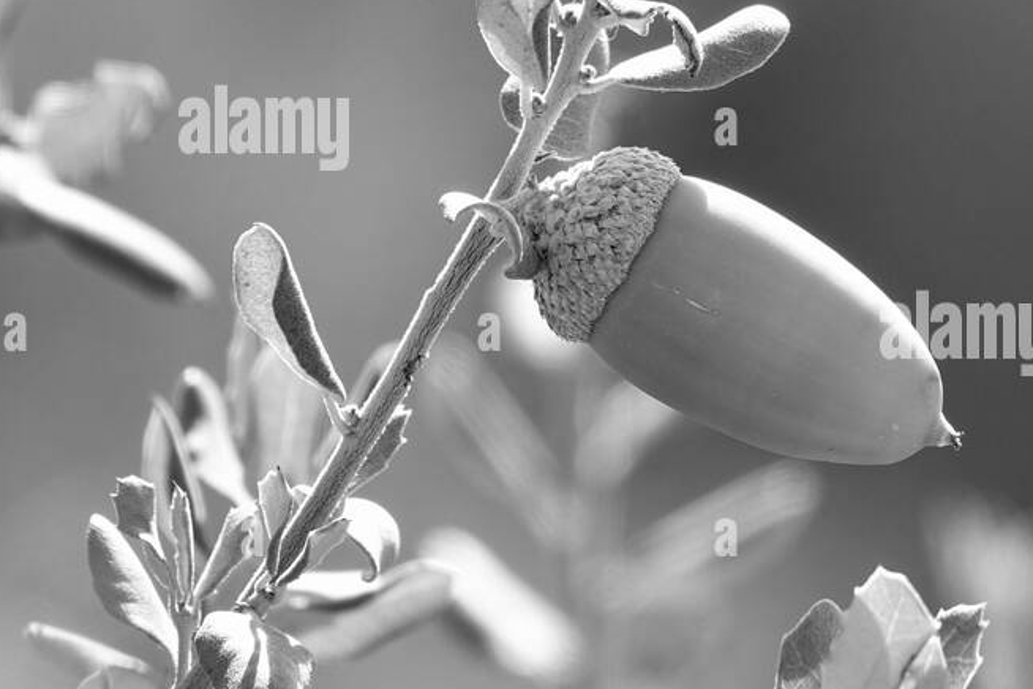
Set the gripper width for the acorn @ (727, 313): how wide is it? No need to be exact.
approx. 13mm
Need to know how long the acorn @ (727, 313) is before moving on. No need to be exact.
approx. 31mm
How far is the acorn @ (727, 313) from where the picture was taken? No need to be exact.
approx. 208mm
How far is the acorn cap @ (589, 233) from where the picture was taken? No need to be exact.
approx. 205mm
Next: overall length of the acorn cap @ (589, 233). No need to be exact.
approx. 12mm
